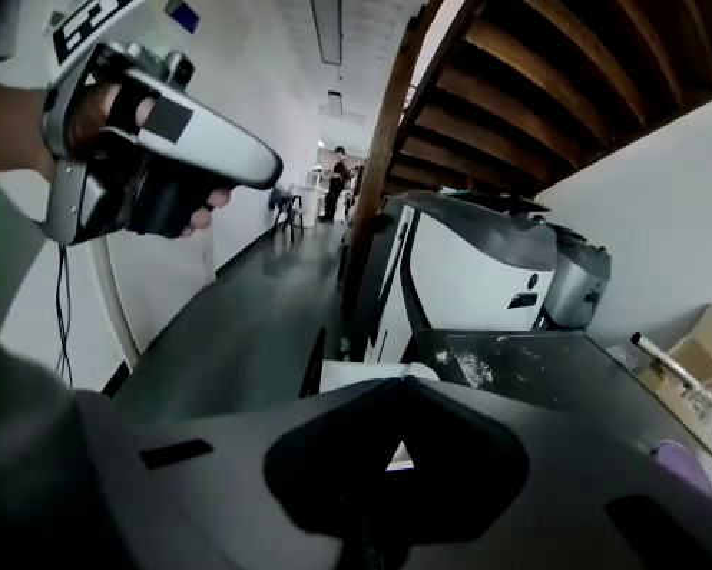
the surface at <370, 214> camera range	1579mm
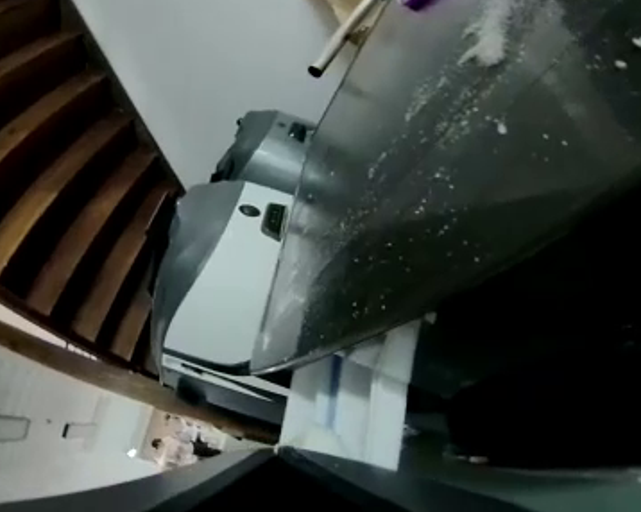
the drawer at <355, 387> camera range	199mm
